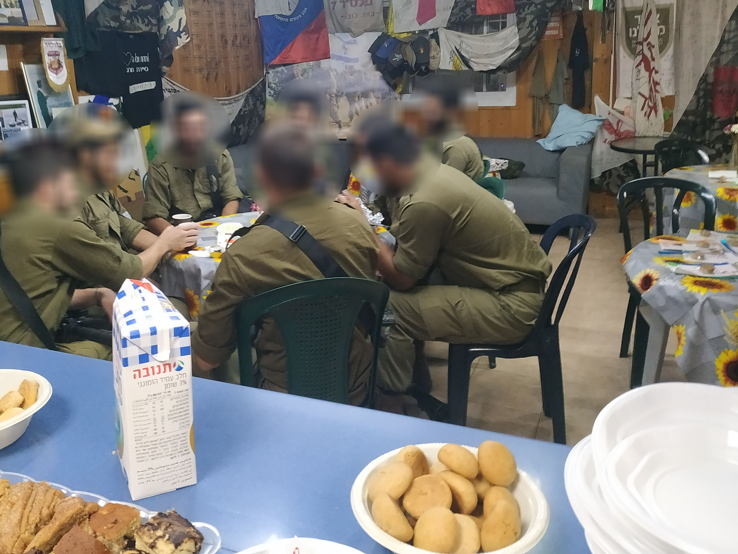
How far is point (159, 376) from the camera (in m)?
0.753
